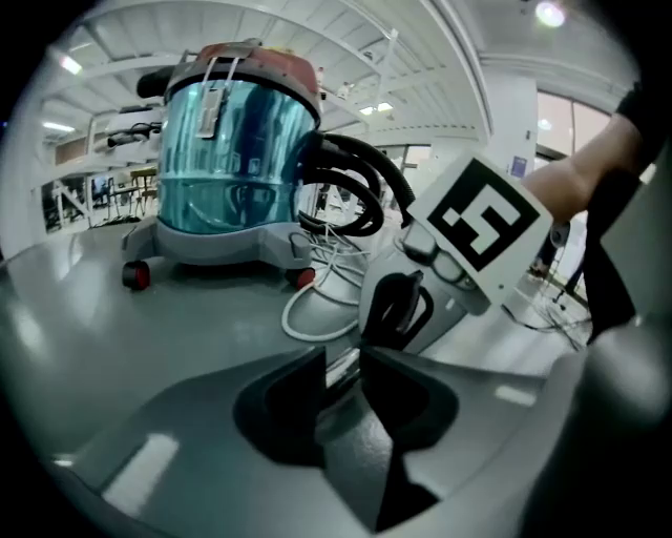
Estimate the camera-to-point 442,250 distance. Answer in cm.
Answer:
Point 442,250 has a depth from the camera of 10.6 centimetres.
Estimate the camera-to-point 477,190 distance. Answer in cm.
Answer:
Point 477,190 has a depth from the camera of 7.1 centimetres.
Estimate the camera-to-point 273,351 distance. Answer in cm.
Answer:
Point 273,351 has a depth from the camera of 16.3 centimetres.
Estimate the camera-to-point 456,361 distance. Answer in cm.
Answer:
Point 456,361 has a depth from the camera of 18.6 centimetres.
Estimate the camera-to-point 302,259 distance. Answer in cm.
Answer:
Point 302,259 has a depth from the camera of 24.1 centimetres.
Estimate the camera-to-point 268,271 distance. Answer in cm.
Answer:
Point 268,271 has a depth from the camera of 30.7 centimetres.
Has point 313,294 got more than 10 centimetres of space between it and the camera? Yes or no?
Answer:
yes
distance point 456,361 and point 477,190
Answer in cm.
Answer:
The segment joining point 456,361 and point 477,190 has a length of 24.0 centimetres.
